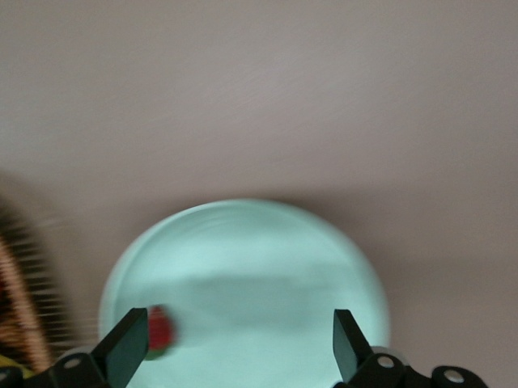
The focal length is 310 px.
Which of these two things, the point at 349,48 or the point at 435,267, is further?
the point at 435,267

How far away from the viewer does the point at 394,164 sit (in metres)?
0.23

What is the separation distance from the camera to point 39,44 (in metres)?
0.22

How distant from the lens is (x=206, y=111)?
0.738ft

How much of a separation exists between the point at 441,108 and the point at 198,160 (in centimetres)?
17.6

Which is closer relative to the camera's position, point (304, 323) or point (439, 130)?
point (439, 130)

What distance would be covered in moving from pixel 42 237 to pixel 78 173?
2.37 inches

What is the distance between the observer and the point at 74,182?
236 mm

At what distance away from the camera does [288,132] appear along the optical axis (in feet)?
0.74

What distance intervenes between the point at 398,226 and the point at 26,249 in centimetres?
28.8

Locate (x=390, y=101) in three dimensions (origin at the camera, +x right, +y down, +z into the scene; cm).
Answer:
(9.1, -6.8, 21.9)

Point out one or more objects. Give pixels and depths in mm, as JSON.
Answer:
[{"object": "plate", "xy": [267, 251], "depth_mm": 235}]

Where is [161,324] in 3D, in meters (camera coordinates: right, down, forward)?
(-0.076, 0.096, 0.237)

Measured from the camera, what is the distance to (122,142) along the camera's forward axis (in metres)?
0.23

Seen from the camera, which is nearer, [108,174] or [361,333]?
[361,333]

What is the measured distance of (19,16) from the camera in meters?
0.22

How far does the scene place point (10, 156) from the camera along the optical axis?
0.768 ft

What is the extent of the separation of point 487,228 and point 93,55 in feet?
1.03
